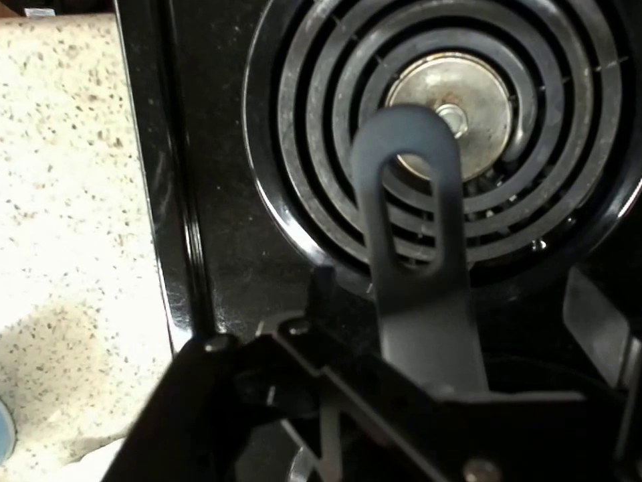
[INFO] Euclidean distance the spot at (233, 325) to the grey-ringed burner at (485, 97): 16.9 centimeters
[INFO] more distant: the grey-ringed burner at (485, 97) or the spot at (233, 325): the spot at (233, 325)
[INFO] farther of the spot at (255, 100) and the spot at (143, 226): the spot at (143, 226)
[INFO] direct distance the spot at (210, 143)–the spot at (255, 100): 3.1 centimeters
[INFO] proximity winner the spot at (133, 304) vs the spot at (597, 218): the spot at (597, 218)
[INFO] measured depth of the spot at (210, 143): 23.6 centimeters
